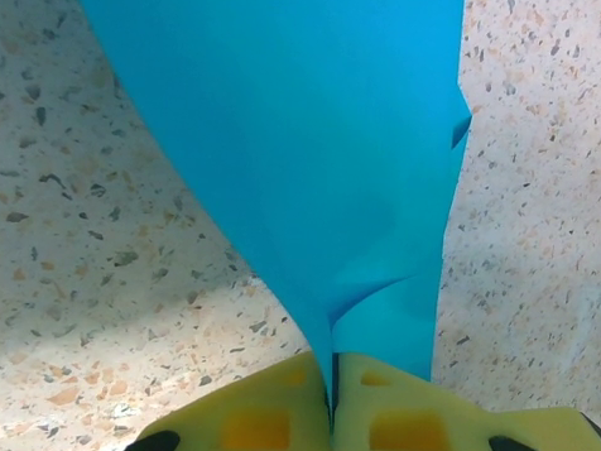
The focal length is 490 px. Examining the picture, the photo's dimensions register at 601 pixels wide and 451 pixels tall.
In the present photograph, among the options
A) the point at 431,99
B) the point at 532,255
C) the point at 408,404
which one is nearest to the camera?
the point at 408,404

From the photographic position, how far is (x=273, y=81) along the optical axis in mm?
97

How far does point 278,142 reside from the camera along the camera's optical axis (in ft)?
0.34

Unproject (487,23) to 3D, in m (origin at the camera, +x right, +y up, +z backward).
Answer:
(0.047, 0.050, -0.117)

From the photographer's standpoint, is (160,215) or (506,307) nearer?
(160,215)

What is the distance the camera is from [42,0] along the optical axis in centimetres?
7.7

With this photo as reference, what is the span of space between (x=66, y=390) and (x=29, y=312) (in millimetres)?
21

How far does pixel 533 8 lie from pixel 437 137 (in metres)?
0.04

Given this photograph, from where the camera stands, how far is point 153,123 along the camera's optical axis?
9.1cm

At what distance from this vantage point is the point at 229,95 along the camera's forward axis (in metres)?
0.09

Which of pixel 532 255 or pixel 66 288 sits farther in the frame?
pixel 532 255

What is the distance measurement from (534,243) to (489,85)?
0.06m

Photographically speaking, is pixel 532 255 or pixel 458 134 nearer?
pixel 458 134

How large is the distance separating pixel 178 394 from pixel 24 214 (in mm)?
56

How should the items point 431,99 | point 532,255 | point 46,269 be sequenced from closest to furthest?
point 46,269 < point 431,99 < point 532,255

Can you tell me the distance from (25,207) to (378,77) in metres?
0.07

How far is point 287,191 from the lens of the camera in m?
0.11

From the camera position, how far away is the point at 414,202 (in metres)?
0.13

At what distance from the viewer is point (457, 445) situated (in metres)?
0.06

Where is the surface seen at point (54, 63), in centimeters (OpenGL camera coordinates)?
(-4.0, 2.7, -8.1)

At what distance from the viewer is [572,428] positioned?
106 millimetres

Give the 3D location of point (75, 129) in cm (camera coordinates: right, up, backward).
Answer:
(-3.9, 1.7, -8.7)

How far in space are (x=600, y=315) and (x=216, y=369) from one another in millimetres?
172
